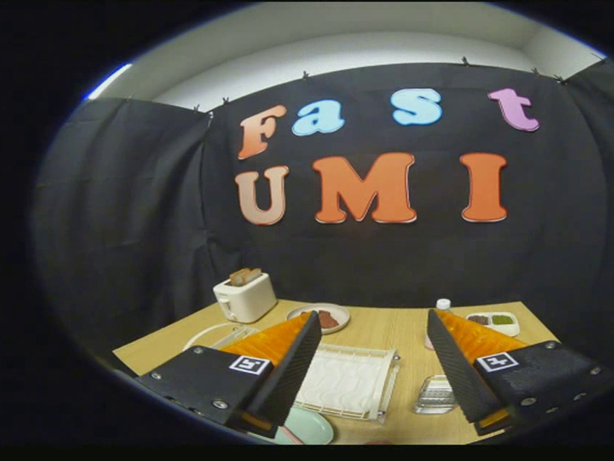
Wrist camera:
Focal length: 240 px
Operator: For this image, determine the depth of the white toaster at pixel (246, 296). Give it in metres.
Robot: 0.709 meters, roughly.
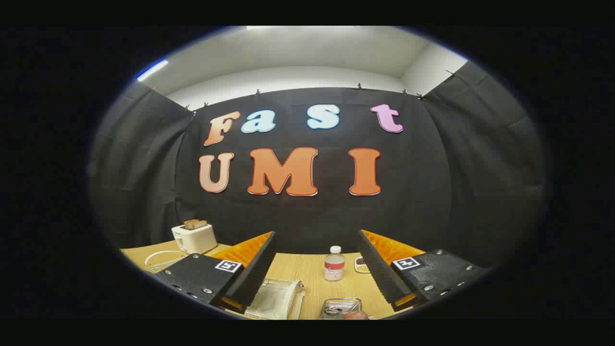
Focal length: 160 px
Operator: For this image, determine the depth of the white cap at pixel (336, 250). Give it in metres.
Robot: 0.397 meters, roughly.
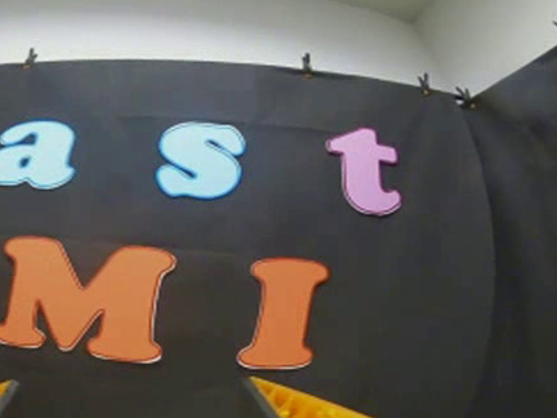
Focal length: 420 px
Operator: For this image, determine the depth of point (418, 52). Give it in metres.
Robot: 2.462 meters, roughly.
